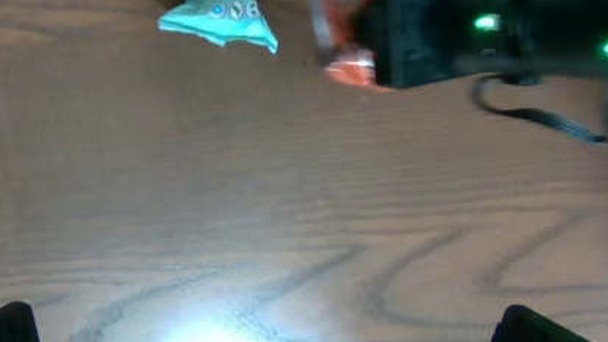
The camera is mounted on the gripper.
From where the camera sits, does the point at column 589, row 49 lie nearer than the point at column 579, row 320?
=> yes
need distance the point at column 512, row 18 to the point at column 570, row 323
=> 29.1 centimeters
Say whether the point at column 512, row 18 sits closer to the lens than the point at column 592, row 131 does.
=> yes
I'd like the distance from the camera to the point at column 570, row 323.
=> 40.4 centimeters
